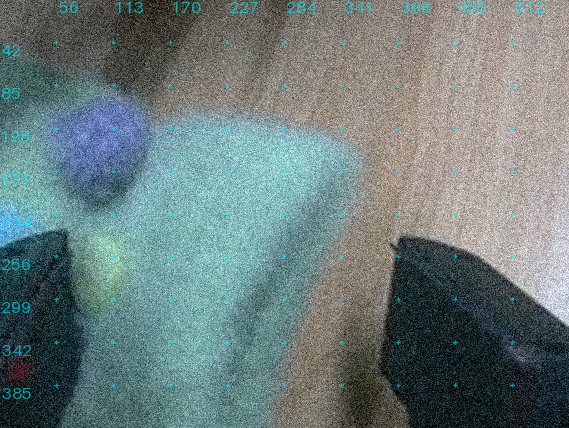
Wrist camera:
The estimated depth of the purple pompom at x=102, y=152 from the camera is 10.1 centimeters.
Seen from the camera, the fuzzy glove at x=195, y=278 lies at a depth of 9.1 centimeters.
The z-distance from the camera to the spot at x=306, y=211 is 10.3 centimeters.
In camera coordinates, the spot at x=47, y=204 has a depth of 10.5 centimeters.
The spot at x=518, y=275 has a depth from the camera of 12.1 centimeters.
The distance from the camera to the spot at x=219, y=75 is 15.8 centimeters.
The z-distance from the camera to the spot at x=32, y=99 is 12.0 centimeters.
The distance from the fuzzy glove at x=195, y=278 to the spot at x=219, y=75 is 7.8 centimeters.
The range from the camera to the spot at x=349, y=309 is 11.9 centimeters.
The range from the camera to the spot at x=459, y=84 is 14.7 centimeters.
